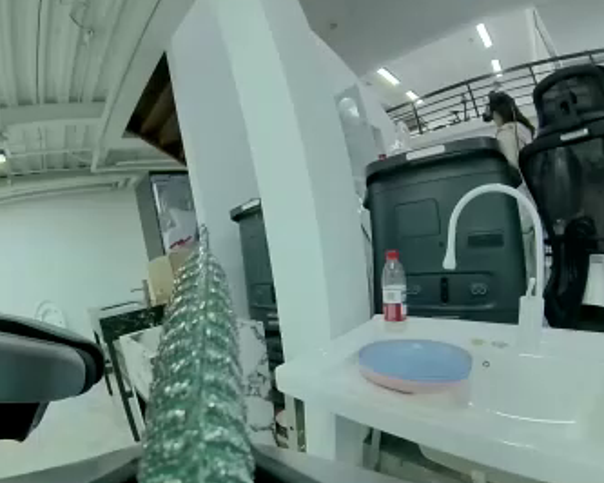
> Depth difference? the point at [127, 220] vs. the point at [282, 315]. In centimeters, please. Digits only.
247
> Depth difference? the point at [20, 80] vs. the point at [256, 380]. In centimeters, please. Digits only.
47
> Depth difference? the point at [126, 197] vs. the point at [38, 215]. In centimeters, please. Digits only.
90
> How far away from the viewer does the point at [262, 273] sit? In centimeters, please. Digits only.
149
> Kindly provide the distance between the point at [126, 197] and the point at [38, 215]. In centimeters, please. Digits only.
126
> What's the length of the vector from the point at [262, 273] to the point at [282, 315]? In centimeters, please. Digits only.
59
